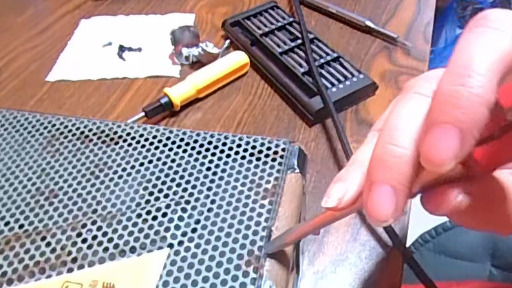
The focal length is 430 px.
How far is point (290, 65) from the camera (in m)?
0.379
